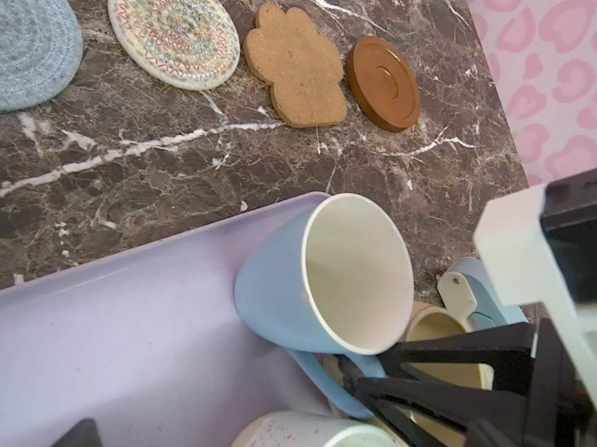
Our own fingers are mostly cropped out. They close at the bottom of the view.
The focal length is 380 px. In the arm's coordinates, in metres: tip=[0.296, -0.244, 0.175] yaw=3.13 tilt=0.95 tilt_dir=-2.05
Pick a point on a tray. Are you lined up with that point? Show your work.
Tray: at (79, 333)
Going straight down, the gripper lands at: (126, 404)
Gap right in the image ≈ -0.030 m
Gap up in the image ≈ 0.037 m
Image right, in the arm's axes = (cos(yaw), sin(yaw)) = (cos(3.13), sin(3.13)) = (-1.000, 0.012)
Image up, in the arm's axes = (-sin(yaw), cos(yaw)) = (-0.012, -1.000)
Move = gap right * image right + gap up * image up = -0.030 * (-1.000, 0.012) + 0.037 * (-0.012, -1.000) = (0.030, -0.037) m
Goal = tip + move = (0.296, -0.244) + (0.030, -0.037) = (0.326, -0.281) m
Length of the move = sqrt(0.030^2 + (-0.037)^2) = 0.048 m
Lined up (within 0.02 m)? 0.048 >= 0.02, so no
